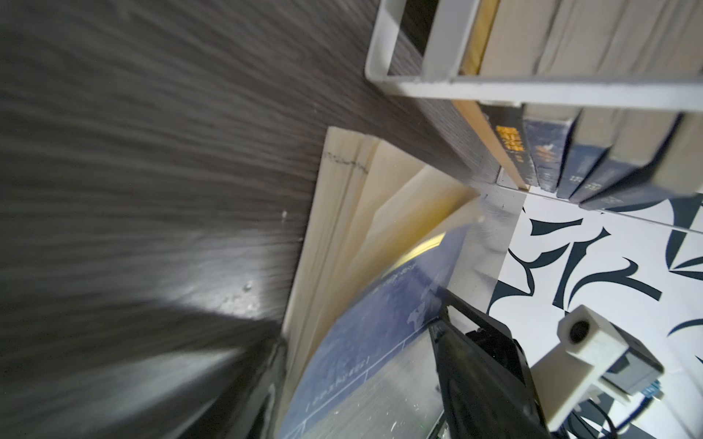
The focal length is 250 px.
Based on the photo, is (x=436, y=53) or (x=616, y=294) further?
(x=616, y=294)

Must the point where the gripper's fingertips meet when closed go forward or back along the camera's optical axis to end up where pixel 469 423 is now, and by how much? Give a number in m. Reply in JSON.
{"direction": "back", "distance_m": 0.036}

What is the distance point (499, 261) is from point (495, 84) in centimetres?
61.8

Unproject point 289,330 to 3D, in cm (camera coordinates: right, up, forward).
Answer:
(-2.7, -4.3, 9.4)

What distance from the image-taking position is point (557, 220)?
64.7 centimetres

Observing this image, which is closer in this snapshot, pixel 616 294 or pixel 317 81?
pixel 317 81

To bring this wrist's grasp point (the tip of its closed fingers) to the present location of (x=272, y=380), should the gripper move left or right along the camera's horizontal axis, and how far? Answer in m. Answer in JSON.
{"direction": "left", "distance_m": 0.028}

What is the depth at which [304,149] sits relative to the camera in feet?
0.267

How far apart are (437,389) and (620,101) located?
48.6cm

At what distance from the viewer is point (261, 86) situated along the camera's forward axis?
0.065m

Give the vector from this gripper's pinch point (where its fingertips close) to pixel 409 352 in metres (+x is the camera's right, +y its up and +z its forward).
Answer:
(0.047, -0.077, 0.142)

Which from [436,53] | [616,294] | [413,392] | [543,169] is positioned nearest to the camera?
[436,53]

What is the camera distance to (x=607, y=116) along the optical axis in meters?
0.067

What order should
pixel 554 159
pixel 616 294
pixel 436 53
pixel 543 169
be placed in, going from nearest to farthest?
pixel 436 53, pixel 554 159, pixel 543 169, pixel 616 294

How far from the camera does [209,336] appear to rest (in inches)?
2.93

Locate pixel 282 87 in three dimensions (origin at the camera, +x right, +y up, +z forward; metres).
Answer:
(-0.022, 0.032, 0.070)

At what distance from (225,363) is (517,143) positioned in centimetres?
14.1

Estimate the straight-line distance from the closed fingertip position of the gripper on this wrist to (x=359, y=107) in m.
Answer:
0.088

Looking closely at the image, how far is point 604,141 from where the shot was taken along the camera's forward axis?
0.070 meters

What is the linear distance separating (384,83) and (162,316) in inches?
3.68

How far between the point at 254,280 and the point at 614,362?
24.3cm

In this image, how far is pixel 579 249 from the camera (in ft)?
2.029

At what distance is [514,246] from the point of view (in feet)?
2.304

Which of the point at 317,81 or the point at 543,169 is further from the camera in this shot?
the point at 543,169

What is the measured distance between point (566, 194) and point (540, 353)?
2.237 feet

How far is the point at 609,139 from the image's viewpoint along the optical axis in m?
0.069

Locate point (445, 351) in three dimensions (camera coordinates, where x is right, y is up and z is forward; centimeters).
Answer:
(2.7, -4.2, 7.9)
